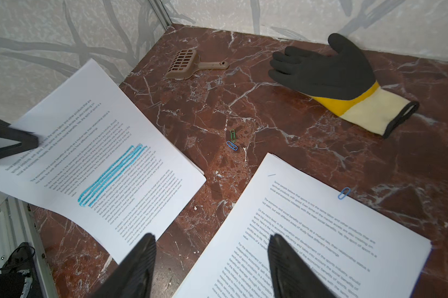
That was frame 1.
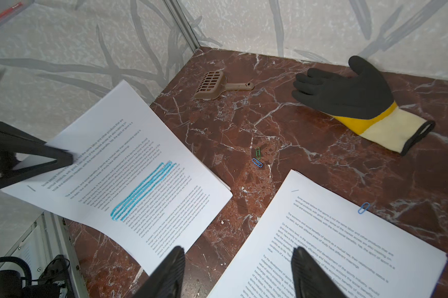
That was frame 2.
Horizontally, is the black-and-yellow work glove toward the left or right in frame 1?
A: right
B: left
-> A
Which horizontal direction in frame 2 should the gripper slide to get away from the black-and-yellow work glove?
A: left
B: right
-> A
